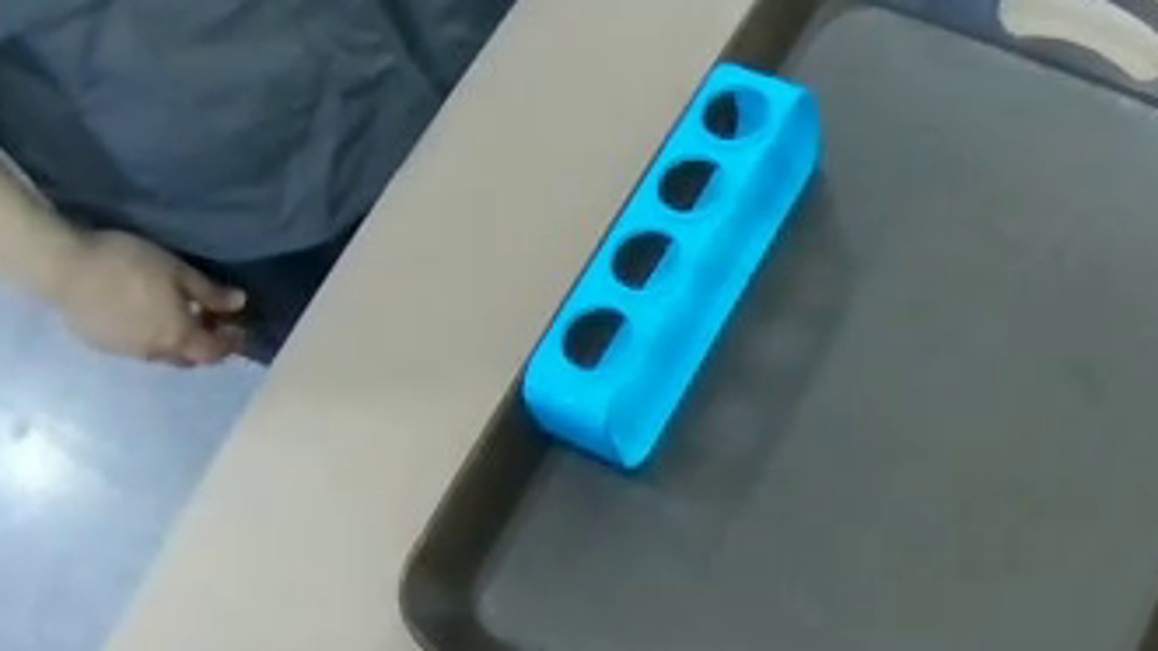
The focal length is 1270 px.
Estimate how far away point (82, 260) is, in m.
0.654
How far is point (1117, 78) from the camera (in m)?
0.555
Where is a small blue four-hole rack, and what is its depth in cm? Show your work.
Pixel: (673, 260)
Edges: (572, 441), (781, 78)
Apparent size = √((781 - 572)² + (441 - 78)²) = 419 px
True size ≈ 17.4 cm
Depth = focal length × true size / apparent size = 1270 × 17.4 / 419 = 52.7 cm
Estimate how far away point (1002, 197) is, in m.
0.543
